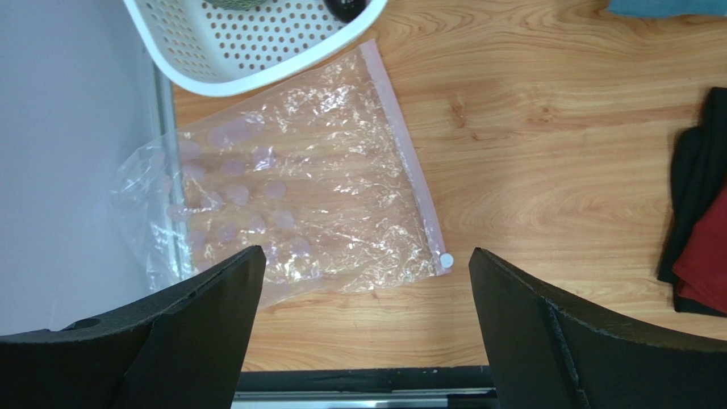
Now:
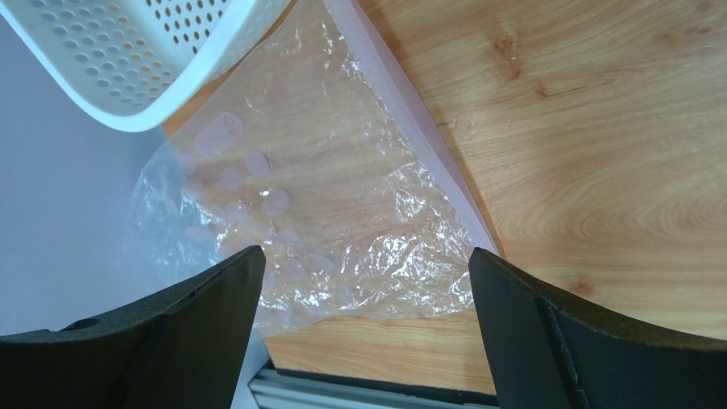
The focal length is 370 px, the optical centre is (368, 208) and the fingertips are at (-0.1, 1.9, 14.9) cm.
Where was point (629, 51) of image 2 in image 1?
[516, 124]
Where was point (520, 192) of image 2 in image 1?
[457, 197]
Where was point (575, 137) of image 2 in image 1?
[489, 165]
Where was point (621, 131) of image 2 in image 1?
[512, 164]
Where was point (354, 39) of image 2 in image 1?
[383, 82]
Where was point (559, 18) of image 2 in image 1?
[486, 101]
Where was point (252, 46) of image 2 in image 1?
[297, 73]
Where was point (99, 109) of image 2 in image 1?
[176, 71]
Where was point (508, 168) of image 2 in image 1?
[451, 181]
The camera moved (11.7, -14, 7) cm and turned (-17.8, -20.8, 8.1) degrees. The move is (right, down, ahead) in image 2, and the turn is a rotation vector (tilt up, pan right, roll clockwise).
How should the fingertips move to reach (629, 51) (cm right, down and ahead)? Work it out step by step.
Same point in image 1: (516, 124)
Lens distortion: small
Without the rotation = (516, 124) rotated by (17.8, 20.8, -8.1) degrees = (725, -103)
Disparity in y = -103 - 51 = -154 px
Pixels from centre = -103 - 208 = -311 px
Depth = (focal length × move down - pixels from centre × move ahead) / disparity = (370 × (-14) - (-311) × 7) / (-154) = (-5180 - (-2177)) / (-154) = -3003 / (-154) = 19.5 cm
Right of the camera ≈ 13.9 cm
Down from the camera ≈ -8.4 cm
From the fingertips = (right, down, depth) - fingertips = (13.9, -8.4, 19.5) - (-0.1, 1.9, 14.9) = (14.0, -10.3, 4.6) cm
Between the fingers? no
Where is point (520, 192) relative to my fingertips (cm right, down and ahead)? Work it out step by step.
Same point in image 1: (457, 197)
Lens distortion: small
Without the rotation = (457, 197) rotated by (17.8, 20.8, -8.1) degrees = (622, 35)
Disparity in y = 35 - 192 = -157 px
Pixels from centre = 35 - 208 = -173 px
Depth = (focal length × move down - pixels from centre × move ahead) / disparity = (370 × (-14) - (-173) × 7) / (-157) = (-5180 - (-1211)) / (-157) = -3969 / (-157) = 25.3 cm
Right of the camera = (x - centre x) × depth / focal length = (520 - 368) × 25.3 / 370 = 10.4 cm
Down from the camera = (y - centre y) × depth / focal length = (192 - 208) × 25.3 / 370 = -1.1 cm
From the fingertips = (right, down, depth) - fingertips = (10.4, -1.1, 25.3) - (-0.1, 1.9, 14.9) = (10.5, -3.0, 10.4) cm
Between the fingers? no
